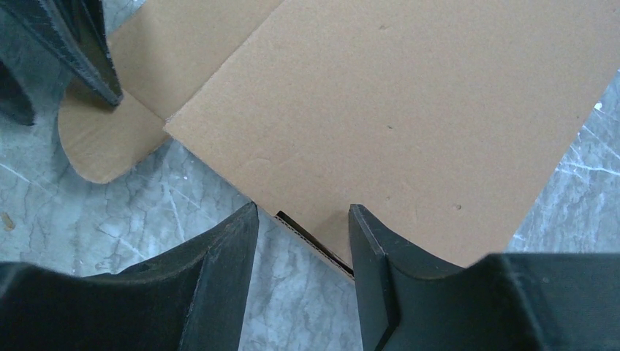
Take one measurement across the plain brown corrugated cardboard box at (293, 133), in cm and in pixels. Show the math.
True size ≈ 28.1 cm
Edge pixels: (61, 133), (575, 133)
Size in pixels = 575 − 61 = 514 px
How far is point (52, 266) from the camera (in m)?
0.170
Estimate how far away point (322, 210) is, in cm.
14.9
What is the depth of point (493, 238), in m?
0.174
